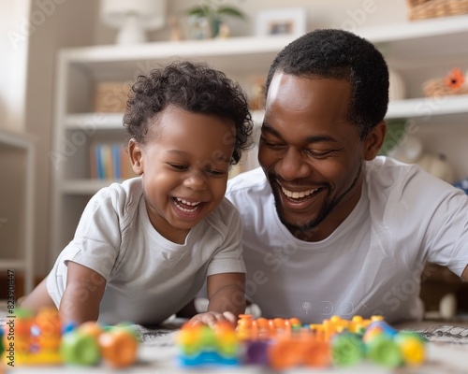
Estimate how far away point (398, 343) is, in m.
0.626
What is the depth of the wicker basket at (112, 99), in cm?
316.0
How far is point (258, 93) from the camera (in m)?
3.016
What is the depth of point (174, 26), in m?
3.258
